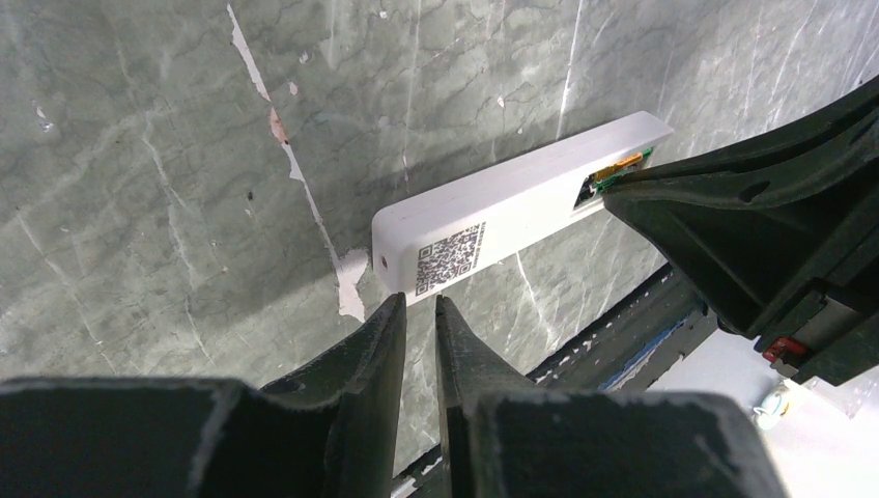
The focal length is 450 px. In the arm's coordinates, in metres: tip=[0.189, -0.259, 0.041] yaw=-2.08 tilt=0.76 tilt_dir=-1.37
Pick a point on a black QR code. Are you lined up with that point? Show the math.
Black QR code: pixel (451, 252)
Going straight down, the gripper lands at: (381, 274)
Gap right in the picture ~ 0.017 m
Gap up in the picture ~ 0.012 m
Picture right, in the arm's axes = (cos(yaw), sin(yaw)) = (cos(-2.08), sin(-2.08)) = (-0.487, -0.873)
Picture up, in the arm's axes = (-sin(yaw), cos(yaw)) = (0.873, -0.487)
Move = gap right * picture right + gap up * picture up = 0.017 * (-0.487, -0.873) + 0.012 * (0.873, -0.487) = (0.002, -0.021) m
New position = tip + move = (0.189, -0.259) + (0.002, -0.021) = (0.191, -0.280) m
Length of the move = sqrt(0.002**2 + (-0.021)**2) = 0.021 m
Lined up (within 0.02 m)? 0.021 >= 0.02, so no
